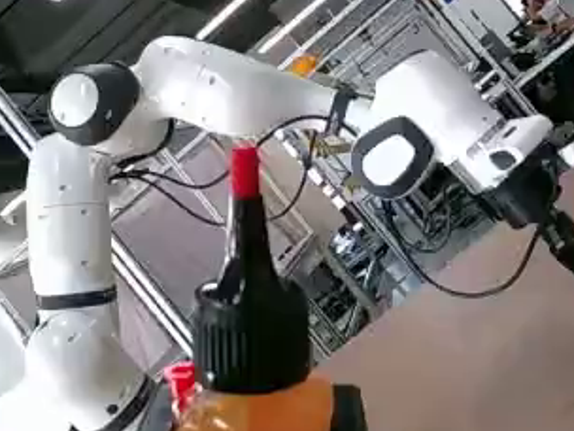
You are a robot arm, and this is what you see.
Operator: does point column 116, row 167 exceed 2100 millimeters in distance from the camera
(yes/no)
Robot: No
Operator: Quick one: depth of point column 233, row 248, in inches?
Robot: 5.1 inches
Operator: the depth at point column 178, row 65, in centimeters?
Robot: 92.9 centimeters
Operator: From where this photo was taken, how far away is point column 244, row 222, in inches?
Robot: 5.1 inches
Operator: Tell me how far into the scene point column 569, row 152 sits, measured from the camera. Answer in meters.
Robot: 0.809 meters
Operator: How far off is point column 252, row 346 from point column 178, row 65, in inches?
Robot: 33.1 inches
